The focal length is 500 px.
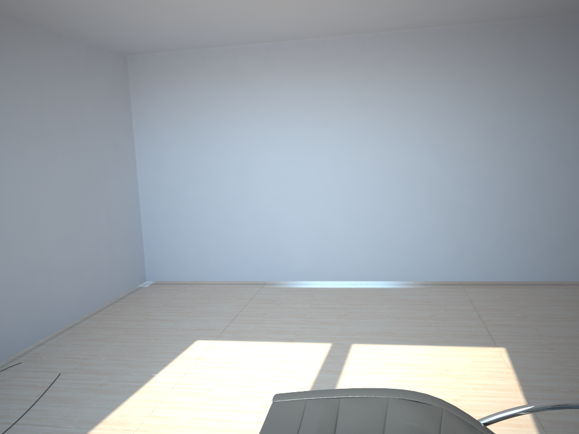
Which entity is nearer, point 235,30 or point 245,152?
point 235,30

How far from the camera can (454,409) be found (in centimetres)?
186

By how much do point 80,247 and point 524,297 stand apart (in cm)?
469

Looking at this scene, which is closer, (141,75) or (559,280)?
(559,280)

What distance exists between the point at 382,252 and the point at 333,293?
78 cm

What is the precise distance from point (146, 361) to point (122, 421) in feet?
3.03

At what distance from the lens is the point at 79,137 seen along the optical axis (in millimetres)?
5251

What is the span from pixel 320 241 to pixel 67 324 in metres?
2.93

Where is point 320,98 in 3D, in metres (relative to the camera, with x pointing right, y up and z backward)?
(0.36, 1.40, -5.90)

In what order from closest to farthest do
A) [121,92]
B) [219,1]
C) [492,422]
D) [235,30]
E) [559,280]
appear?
[492,422] → [219,1] → [235,30] → [559,280] → [121,92]

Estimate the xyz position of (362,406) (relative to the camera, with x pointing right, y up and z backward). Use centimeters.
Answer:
(26, -69, -181)

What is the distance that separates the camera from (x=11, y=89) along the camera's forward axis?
430 cm

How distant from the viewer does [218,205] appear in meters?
6.31

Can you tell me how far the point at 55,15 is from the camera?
4439 mm

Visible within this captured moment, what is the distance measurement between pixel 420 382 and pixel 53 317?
3.41 meters

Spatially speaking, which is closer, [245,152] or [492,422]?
[492,422]

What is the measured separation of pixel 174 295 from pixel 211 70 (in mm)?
2757

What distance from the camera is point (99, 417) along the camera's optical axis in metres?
3.22

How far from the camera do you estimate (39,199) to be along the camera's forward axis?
15.2ft

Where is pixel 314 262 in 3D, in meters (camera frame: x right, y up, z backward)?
(0.30, -0.56, -6.18)

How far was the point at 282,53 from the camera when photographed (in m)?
5.91

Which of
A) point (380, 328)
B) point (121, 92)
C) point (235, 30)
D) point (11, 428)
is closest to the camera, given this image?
point (11, 428)

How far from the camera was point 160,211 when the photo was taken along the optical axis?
6462 millimetres
